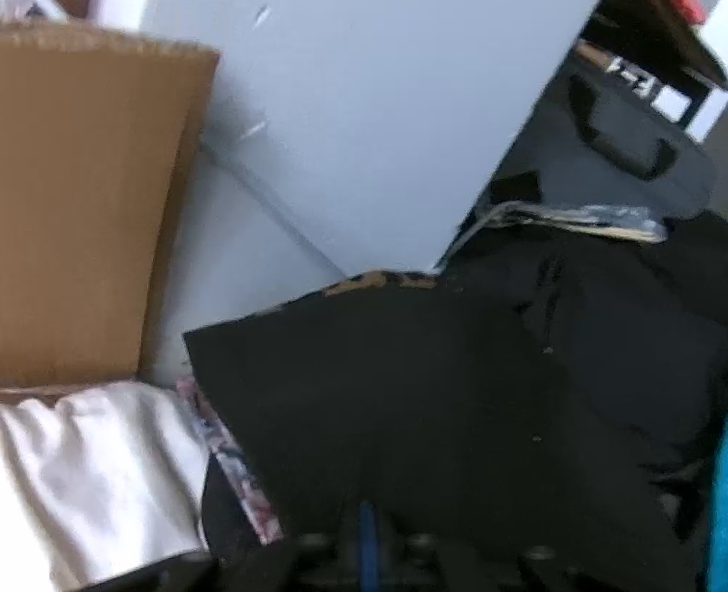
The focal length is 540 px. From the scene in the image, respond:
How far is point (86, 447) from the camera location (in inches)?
8.89

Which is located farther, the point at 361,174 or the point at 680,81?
the point at 680,81

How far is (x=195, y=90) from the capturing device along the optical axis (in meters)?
0.17

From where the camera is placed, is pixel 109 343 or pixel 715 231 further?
pixel 715 231

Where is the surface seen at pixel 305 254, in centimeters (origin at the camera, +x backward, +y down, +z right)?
(-30.0, -2.3, -3.3)

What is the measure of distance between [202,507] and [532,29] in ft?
0.96

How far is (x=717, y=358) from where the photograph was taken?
32.3 centimetres

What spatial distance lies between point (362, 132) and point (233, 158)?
67 mm

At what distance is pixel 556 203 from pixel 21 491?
0.53m

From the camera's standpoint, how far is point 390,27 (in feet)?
0.74

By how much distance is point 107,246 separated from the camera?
20.1cm

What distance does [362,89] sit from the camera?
0.809ft

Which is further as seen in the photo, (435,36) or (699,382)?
(699,382)

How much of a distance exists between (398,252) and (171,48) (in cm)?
20.6

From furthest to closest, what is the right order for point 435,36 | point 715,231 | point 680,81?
1. point 680,81
2. point 715,231
3. point 435,36

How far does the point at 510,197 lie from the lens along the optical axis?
1.719 ft

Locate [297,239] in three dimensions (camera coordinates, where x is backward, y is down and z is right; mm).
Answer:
(-290, -31, -36)

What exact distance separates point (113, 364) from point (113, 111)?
15.5 centimetres

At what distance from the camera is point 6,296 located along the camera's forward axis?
182 mm

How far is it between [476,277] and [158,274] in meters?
0.21

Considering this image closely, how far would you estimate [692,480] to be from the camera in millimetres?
291

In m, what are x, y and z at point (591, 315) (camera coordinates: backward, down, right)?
(-0.352, 0.010, 0.159)

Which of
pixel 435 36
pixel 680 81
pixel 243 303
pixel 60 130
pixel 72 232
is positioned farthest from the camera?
pixel 680 81
